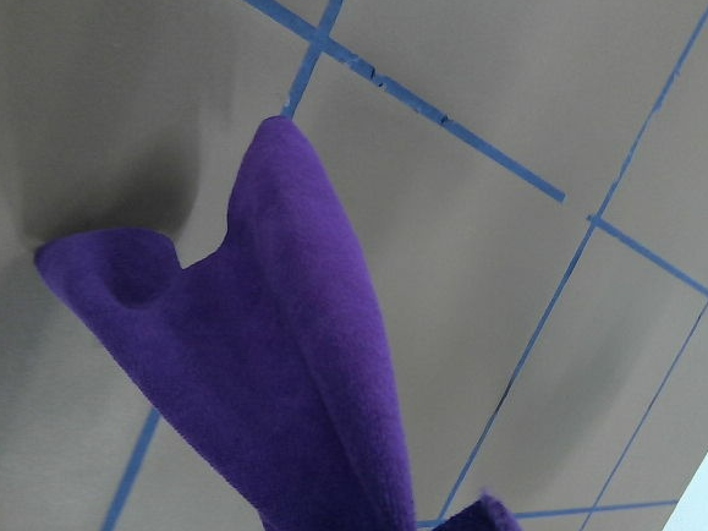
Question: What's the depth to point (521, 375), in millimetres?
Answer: 658 mm

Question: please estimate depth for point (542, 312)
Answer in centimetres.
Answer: 63.4 cm

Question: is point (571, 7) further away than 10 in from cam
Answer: yes

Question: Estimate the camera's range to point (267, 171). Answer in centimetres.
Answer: 28.2 cm

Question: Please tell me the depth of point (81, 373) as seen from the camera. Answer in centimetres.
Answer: 36.5 cm

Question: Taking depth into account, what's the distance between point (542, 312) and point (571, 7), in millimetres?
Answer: 313 mm

